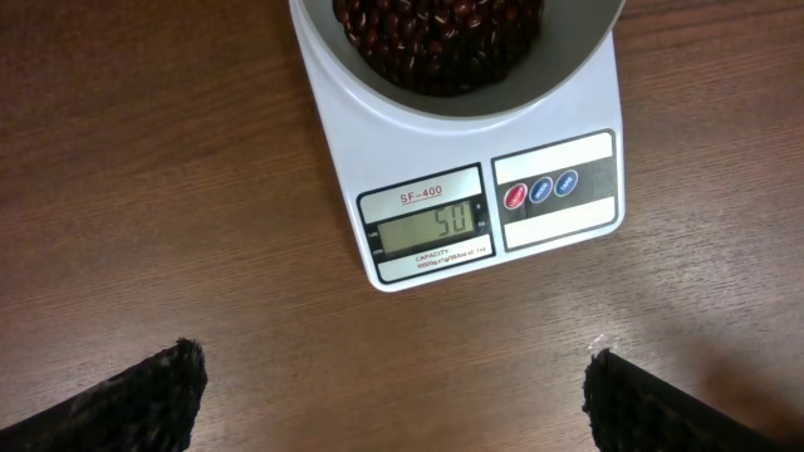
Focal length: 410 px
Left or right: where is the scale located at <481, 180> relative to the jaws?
right
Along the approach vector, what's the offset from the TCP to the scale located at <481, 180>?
approximately 5.4 inches
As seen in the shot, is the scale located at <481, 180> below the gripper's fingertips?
no
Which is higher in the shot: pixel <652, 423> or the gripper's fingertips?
the gripper's fingertips
